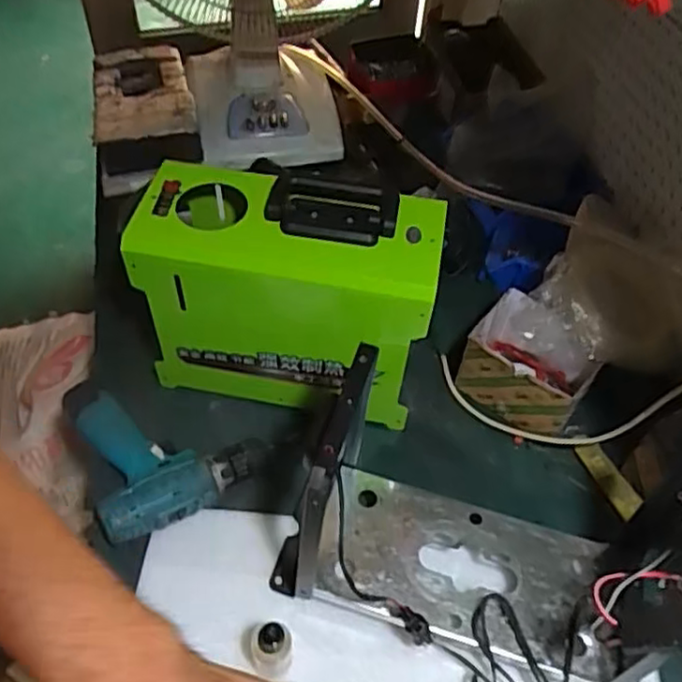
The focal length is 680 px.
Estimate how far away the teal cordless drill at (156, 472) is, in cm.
74.9
